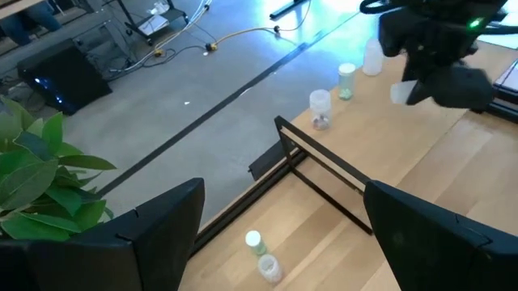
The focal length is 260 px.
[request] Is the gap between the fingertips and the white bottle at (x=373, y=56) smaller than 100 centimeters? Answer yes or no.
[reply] yes
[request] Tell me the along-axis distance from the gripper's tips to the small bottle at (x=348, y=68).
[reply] 34.7 centimeters
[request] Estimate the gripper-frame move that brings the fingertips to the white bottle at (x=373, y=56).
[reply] right by 18.9 centimeters / up by 4.9 centimeters / forward by 39.9 centimeters
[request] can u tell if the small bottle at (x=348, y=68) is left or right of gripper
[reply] right
